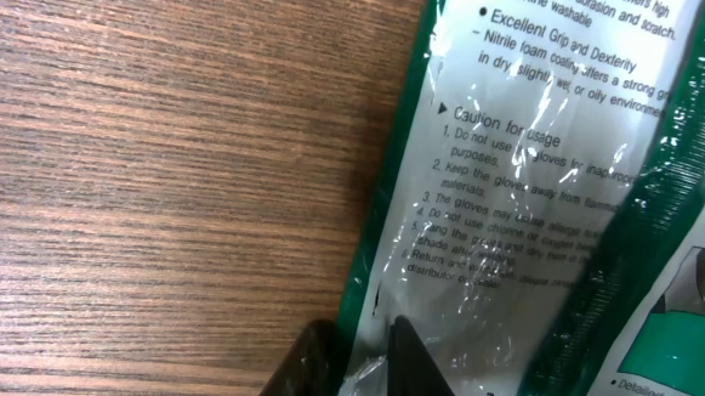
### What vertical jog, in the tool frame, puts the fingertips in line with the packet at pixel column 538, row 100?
Up 0.055 metres

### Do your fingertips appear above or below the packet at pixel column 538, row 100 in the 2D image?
Below

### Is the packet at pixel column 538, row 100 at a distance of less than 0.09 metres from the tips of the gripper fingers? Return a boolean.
True

